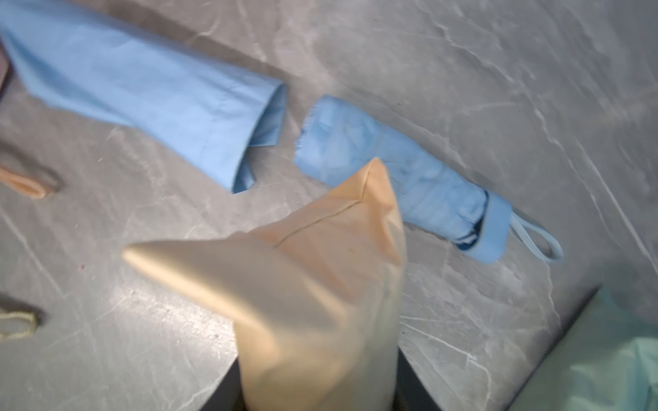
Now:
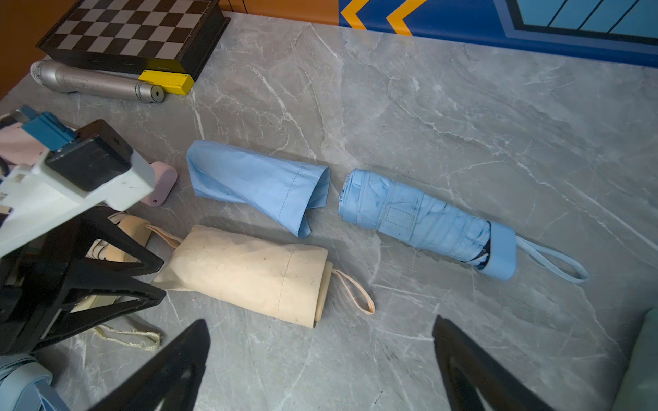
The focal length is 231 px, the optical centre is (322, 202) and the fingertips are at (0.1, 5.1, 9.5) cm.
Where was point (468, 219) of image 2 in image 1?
[465, 190]
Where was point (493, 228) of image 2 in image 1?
[490, 204]
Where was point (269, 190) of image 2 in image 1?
[179, 117]
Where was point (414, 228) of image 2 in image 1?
[398, 200]
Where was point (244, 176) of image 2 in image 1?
[128, 84]
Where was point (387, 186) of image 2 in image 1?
[371, 134]
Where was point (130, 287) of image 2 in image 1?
out of view
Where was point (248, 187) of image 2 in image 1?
[139, 106]
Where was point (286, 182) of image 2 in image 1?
[208, 105]
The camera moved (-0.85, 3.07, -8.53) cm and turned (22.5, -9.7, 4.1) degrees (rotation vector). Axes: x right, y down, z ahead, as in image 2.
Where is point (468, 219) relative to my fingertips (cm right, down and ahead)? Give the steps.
Same point in image 1: (465, 190)
Lens distortion: small
Corrected for the turn = (465, 190) rotated by (-22.5, 9.7, -4.1) degrees = (539, 275)
Parallax in x = 539 - 468 = 71 px
Pixels from centre = 539 - 322 = 217 px
Depth = (focal length * move right - pixels from centre * move ahead) / parallax = (231 * (-0.85) - 217 * (-8.53)) / 71 = (-196.35 - (-1851.01)) / 71 = 1654.66 / 71 = 23.3 cm
Right of the camera = (x - centre x) * depth / focal length = (468 - 322) * 23.3 / 231 = 14.7 cm
Down from the camera = (y - centre y) * depth / focal length = (219 - 202) * 23.3 / 231 = 1.7 cm
Offset = (right, down, depth) - fingertips = (14.7, 1.7, 23.3) - (0.1, 5.1, 9.5) = (14.6, -3.4, 13.8) cm
Is that point where the fingertips would close? no
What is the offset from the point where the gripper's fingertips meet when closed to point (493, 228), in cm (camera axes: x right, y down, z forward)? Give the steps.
Same point in image 1: (490, 204)
Lens distortion: small
Corrected for the turn = (490, 204) rotated by (-22.5, 9.7, -4.1) degrees = (581, 291)
Parallax in x = 581 - 493 = 88 px
Pixels from centre = 581 - 322 = 259 px
Depth = (focal length * move right - pixels from centre * move ahead) / parallax = (231 * (-0.85) - 259 * (-8.53)) / 88 = (-196.35 - (-2209.27)) / 88 = 2012.92 / 88 = 22.9 cm
Right of the camera = (x - centre x) * depth / focal length = (493 - 322) * 22.9 / 231 = 17.0 cm
Down from the camera = (y - centre y) * depth / focal length = (228 - 202) * 22.9 / 231 = 2.6 cm
Offset = (right, down, depth) - fingertips = (17.0, 2.6, 22.9) - (0.1, 5.1, 9.5) = (16.9, -2.5, 13.4) cm
Is that point where the fingertips would close? no
